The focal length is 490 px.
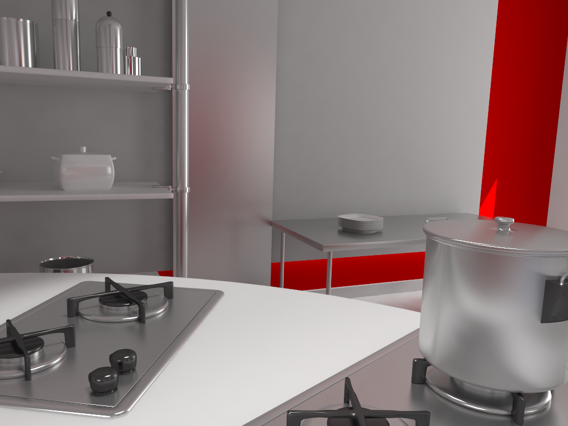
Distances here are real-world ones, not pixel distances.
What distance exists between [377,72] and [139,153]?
1600mm

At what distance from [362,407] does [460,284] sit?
0.17m

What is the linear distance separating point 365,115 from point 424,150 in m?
0.54

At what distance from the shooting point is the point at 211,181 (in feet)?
9.25

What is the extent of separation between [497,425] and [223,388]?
32 centimetres

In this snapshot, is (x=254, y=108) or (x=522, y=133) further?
(x=522, y=133)

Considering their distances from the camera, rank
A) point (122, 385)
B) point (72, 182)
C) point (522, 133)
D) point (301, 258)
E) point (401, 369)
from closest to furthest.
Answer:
point (122, 385), point (401, 369), point (72, 182), point (301, 258), point (522, 133)

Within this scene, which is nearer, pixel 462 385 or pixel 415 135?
pixel 462 385

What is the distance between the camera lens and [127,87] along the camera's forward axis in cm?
241

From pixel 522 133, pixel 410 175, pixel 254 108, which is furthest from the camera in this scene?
pixel 522 133

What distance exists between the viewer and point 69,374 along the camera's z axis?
2.04 ft

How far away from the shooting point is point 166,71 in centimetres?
270

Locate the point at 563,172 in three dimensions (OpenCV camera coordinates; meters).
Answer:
(2.42, -0.35, 4.27)

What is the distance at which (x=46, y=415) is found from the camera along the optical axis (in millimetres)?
540

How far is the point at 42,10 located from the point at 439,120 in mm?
2522

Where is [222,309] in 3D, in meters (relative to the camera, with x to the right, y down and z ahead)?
(-0.11, 0.17, 0.89)

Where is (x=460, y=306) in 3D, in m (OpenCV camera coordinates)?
(0.20, 0.11, 0.56)

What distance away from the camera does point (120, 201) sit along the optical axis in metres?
2.71

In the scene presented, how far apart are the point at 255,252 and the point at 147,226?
66cm

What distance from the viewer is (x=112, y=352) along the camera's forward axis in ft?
2.26

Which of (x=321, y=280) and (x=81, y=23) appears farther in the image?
(x=321, y=280)

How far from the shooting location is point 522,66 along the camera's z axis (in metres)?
4.05

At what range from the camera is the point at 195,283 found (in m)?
1.04
